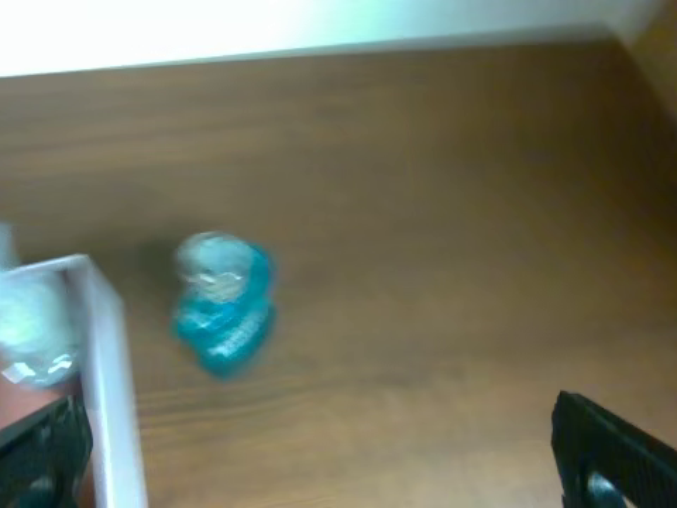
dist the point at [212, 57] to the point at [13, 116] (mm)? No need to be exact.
234 millimetres
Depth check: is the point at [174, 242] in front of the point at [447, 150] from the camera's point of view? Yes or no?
Yes
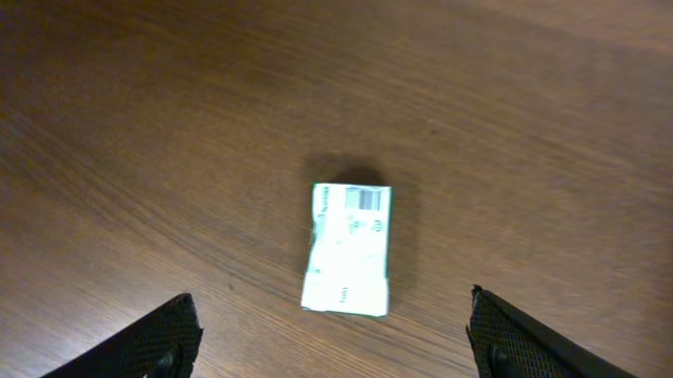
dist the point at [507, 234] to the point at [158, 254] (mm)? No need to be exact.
272 millimetres
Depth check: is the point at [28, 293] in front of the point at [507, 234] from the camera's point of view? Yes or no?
No
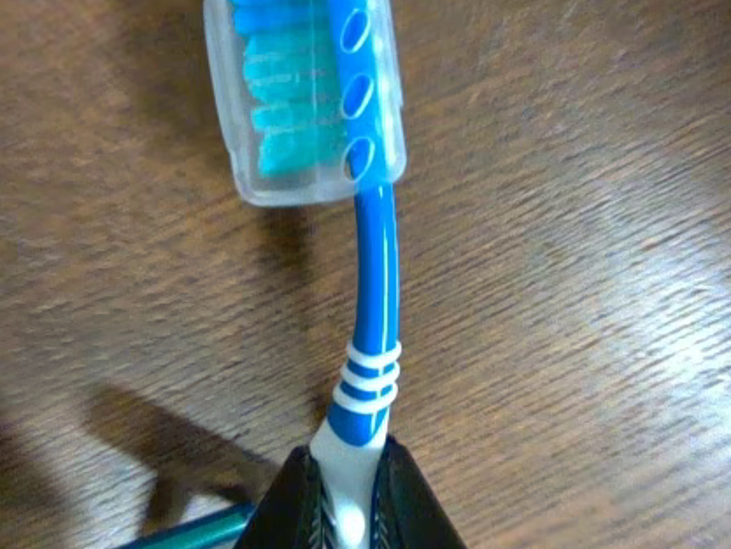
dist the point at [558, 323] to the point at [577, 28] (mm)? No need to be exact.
50 millimetres
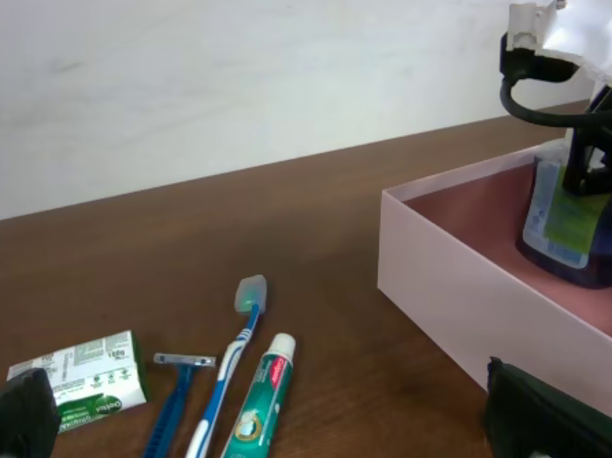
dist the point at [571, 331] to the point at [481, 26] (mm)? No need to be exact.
577 millimetres
